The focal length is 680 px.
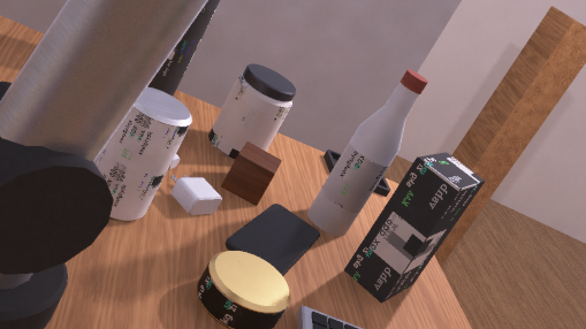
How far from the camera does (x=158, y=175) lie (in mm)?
679

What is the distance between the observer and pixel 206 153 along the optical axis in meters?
0.915

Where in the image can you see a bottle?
(365, 160)

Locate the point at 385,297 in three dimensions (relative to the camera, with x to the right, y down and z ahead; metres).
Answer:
(0.108, 0.156, 0.796)

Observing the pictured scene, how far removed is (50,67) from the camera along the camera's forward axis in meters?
0.436

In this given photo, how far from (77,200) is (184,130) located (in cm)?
21.3

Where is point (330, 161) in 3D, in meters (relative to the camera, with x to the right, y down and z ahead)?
(0.060, -0.004, 1.077)

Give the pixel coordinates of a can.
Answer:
(243, 292)

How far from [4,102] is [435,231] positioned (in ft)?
1.603

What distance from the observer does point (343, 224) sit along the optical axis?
88.6cm

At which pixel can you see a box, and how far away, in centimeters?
[413, 224], 76.9 centimeters

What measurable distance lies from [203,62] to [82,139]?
0.805 metres

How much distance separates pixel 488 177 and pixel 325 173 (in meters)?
1.670

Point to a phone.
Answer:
(275, 237)

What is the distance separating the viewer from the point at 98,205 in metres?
0.476

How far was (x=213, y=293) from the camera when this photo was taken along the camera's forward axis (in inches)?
24.63

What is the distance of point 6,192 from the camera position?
0.428 meters

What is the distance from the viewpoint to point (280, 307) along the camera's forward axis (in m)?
0.636
